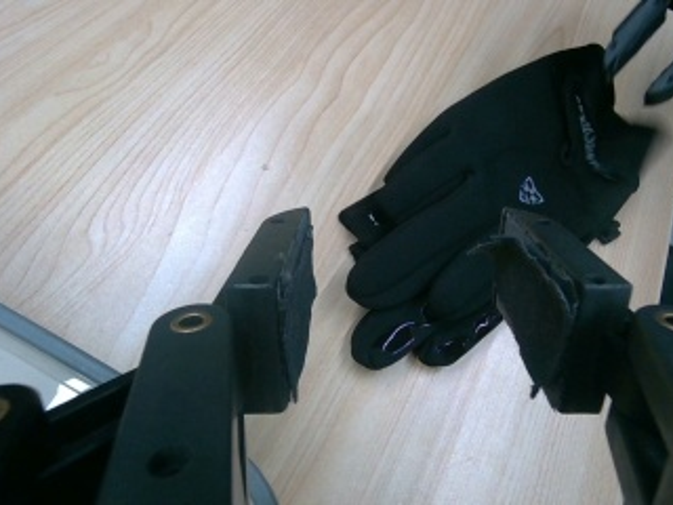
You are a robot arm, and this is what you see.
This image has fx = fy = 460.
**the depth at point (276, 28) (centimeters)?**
about 30.9 centimeters

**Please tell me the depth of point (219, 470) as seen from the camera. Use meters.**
about 0.051 meters

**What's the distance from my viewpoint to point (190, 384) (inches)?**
about 2.5 inches

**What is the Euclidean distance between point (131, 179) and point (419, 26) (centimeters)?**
about 22.6 centimeters

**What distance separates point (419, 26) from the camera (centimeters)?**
about 32.9 centimeters

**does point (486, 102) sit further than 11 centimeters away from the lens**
yes

